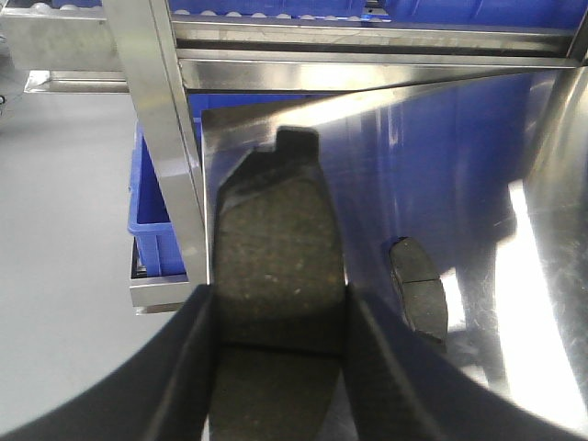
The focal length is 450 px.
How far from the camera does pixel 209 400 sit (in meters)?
0.109

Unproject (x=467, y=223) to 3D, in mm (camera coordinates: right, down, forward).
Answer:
(177, 22, 437)

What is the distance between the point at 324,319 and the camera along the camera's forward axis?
0.363 ft

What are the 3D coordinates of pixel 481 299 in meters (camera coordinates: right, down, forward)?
(0.166, 0.082, 0.379)

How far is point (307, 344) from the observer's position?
0.367 ft

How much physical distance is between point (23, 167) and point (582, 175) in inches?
70.84

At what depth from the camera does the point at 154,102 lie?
0.560 m

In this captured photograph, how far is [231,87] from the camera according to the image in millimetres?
580

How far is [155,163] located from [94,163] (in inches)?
48.69

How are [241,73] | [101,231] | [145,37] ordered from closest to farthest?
[145,37] → [241,73] → [101,231]

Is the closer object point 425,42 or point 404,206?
point 404,206

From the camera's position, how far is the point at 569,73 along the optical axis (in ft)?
2.078

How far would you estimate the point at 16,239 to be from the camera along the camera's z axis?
1463 mm

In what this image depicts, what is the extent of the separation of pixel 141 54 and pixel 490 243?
1.373 ft

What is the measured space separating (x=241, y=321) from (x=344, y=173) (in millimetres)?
396

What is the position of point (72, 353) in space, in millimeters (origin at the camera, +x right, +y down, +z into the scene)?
(-543, 394, 1173)

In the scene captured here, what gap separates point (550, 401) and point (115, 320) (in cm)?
114.3

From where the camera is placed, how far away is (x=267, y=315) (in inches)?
4.27

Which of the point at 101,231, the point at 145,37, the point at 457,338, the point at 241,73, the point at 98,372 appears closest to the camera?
the point at 457,338

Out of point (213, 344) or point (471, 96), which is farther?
point (471, 96)

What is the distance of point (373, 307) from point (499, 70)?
2.101 ft

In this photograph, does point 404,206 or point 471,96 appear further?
point 471,96

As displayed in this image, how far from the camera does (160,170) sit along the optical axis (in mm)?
632
